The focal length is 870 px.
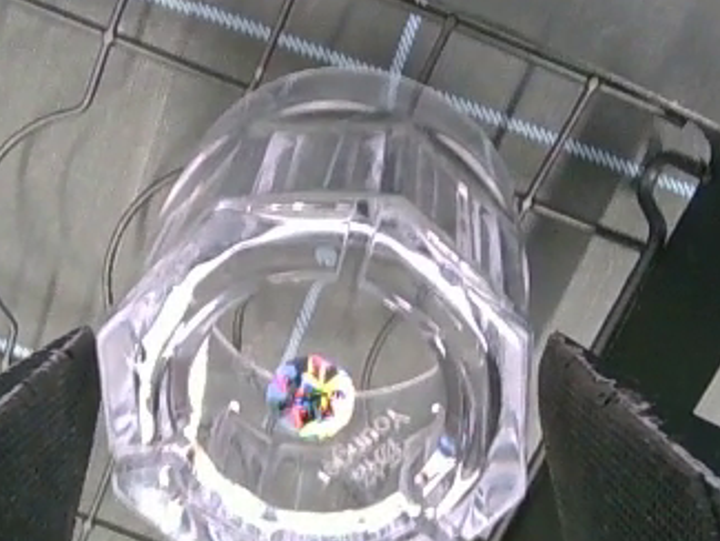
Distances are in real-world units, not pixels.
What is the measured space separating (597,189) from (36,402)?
0.532 feet

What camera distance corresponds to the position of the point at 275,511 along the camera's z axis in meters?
0.13

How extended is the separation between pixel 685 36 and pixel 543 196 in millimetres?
53

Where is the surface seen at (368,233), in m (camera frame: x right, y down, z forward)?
(0.001, -0.005, 0.123)

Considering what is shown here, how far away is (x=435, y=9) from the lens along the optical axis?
0.722 ft

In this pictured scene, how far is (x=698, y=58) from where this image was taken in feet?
0.73

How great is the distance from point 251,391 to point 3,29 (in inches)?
5.69

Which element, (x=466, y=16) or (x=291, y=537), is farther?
(x=466, y=16)

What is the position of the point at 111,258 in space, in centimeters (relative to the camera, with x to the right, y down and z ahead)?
(-6.9, -0.3, 23.9)

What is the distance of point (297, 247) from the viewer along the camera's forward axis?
0.12m

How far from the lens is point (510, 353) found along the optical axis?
0.13m

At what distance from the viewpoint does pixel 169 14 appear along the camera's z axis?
221 mm

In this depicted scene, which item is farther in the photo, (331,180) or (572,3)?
(572,3)

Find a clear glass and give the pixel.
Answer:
(322, 329)

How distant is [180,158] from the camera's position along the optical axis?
9.14 inches

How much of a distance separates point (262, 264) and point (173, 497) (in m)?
0.04

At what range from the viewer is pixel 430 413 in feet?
0.43
